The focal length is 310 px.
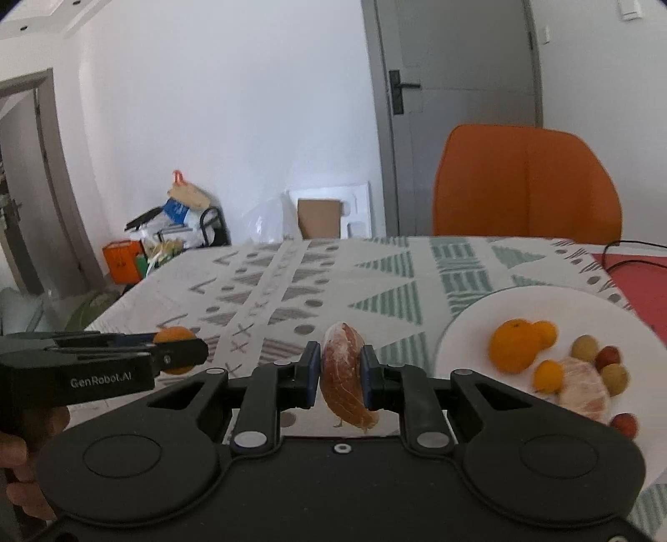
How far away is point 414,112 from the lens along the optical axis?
4.489ft

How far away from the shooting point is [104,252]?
2046mm

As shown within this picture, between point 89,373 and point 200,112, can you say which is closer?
point 89,373

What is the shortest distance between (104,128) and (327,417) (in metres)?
2.601

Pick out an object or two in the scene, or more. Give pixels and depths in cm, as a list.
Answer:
- peeled citrus segment [344,375]: 12.1 cm

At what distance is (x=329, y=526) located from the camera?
3.6 cm

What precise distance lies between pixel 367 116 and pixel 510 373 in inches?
59.34

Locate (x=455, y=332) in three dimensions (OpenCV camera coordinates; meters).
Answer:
(0.082, 0.042, 0.216)

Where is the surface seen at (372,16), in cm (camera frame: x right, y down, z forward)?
(14.7, -127.6, 113.4)

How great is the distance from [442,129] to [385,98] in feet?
1.053

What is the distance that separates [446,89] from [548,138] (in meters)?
0.921

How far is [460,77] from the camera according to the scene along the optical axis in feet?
4.023

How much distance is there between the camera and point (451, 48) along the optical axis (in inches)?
45.67

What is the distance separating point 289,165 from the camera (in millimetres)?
1628

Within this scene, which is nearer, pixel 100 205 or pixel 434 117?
pixel 434 117

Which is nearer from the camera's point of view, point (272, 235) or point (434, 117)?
point (434, 117)

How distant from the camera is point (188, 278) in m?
0.434

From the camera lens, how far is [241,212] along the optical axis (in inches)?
71.53
